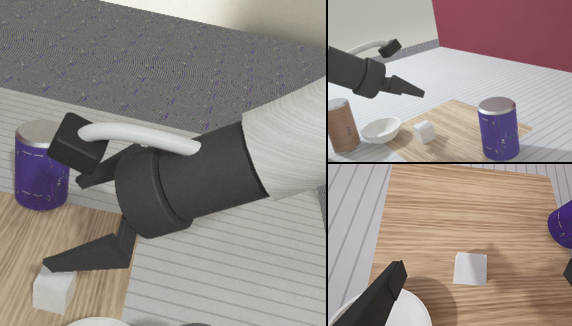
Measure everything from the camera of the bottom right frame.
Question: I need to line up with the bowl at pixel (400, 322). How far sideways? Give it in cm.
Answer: Left by 9.1 centimeters

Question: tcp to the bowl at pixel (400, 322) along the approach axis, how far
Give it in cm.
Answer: Roughly 2.1 centimeters

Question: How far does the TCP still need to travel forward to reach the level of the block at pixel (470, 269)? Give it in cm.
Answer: Roughly 5.5 centimeters

